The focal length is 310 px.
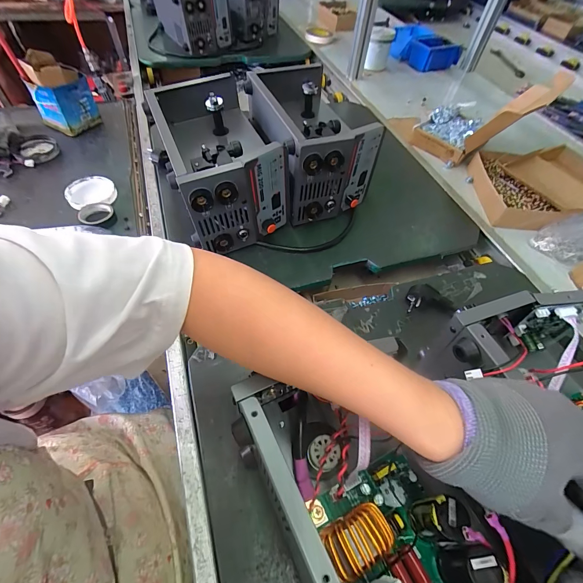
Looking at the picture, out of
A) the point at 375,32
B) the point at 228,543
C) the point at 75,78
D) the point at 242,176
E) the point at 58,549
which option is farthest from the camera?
the point at 375,32

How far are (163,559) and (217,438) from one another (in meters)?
0.126

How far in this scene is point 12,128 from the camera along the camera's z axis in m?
0.703

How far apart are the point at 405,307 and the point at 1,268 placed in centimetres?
48.2

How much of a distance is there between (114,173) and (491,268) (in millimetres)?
761

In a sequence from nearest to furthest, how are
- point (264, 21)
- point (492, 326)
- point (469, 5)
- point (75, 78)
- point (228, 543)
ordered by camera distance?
point (228, 543), point (492, 326), point (75, 78), point (264, 21), point (469, 5)

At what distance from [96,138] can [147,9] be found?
873 millimetres

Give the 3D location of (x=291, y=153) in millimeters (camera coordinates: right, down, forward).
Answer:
(0, -221, 501)

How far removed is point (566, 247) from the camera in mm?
593

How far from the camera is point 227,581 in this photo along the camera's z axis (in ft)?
1.008

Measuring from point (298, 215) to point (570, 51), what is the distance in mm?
1714

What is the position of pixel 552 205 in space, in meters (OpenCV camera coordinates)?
(0.538, -0.177, 0.647)

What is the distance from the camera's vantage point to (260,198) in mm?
503

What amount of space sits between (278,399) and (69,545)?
7.97 inches

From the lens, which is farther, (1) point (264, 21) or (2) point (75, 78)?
(1) point (264, 21)

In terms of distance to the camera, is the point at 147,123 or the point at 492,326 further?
the point at 147,123

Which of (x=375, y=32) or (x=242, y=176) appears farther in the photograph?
(x=375, y=32)

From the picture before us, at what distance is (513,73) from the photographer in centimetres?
141.7

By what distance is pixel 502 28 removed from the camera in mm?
1542

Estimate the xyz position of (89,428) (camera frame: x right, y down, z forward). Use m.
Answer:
(-0.293, 0.199, 0.456)

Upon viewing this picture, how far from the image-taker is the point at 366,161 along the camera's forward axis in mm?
553

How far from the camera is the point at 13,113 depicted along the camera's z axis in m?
0.727

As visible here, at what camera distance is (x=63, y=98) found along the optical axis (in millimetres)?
671
